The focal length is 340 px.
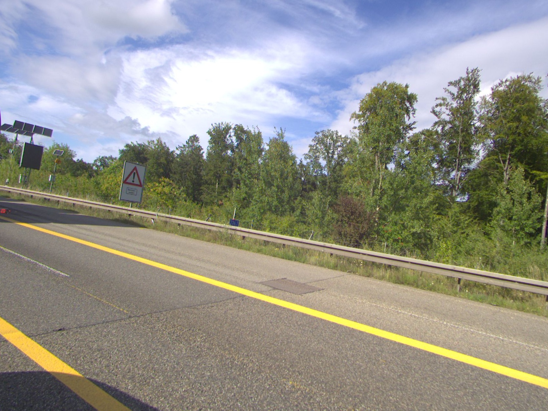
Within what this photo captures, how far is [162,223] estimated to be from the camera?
52.2 ft

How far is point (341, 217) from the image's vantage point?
1988cm

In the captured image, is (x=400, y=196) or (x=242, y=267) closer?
(x=242, y=267)

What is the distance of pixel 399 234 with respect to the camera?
19970 mm

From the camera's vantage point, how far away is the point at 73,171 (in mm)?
72893

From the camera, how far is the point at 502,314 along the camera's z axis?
274 inches

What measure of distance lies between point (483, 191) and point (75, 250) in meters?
54.0

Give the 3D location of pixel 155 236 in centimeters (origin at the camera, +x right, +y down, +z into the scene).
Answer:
(-450, 115, 1320)

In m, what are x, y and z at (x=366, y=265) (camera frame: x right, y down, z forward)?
(3.10, 1.92, 11.03)

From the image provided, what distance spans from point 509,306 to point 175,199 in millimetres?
33881

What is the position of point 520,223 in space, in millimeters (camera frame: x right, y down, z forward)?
(14169, 990, 18516)

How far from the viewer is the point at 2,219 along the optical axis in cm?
1254

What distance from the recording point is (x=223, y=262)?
9203 millimetres

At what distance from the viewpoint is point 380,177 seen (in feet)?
77.4

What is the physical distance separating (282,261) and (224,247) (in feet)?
8.68

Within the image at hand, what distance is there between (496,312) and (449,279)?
217cm

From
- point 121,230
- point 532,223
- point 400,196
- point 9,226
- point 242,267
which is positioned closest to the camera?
point 242,267

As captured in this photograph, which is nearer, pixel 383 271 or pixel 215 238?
pixel 383 271

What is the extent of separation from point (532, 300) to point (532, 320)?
179 cm

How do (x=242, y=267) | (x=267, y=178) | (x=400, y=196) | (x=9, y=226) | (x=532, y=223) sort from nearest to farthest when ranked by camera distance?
1. (x=242, y=267)
2. (x=9, y=226)
3. (x=532, y=223)
4. (x=400, y=196)
5. (x=267, y=178)

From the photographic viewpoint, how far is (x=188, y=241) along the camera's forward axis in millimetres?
12854

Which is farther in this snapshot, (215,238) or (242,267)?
(215,238)

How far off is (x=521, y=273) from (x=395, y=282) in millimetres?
4115
